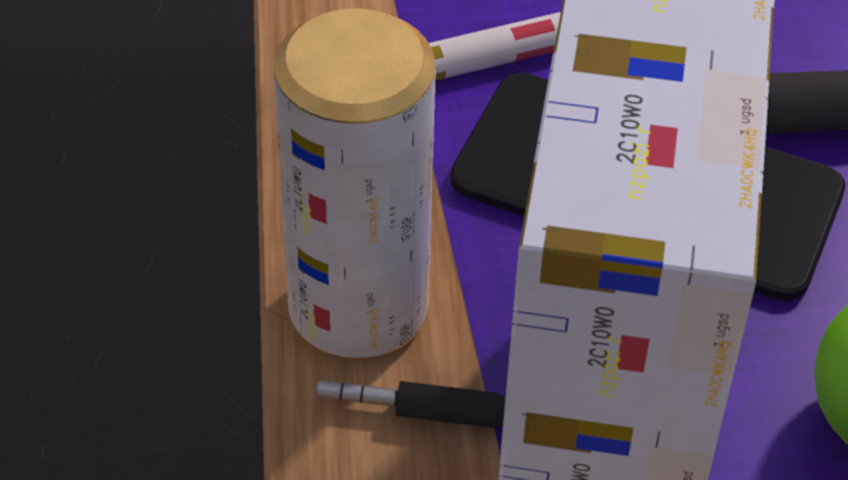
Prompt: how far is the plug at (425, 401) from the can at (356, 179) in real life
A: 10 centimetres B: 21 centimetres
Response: A: 10 centimetres

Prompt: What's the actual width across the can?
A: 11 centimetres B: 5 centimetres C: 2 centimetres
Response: B: 5 centimetres

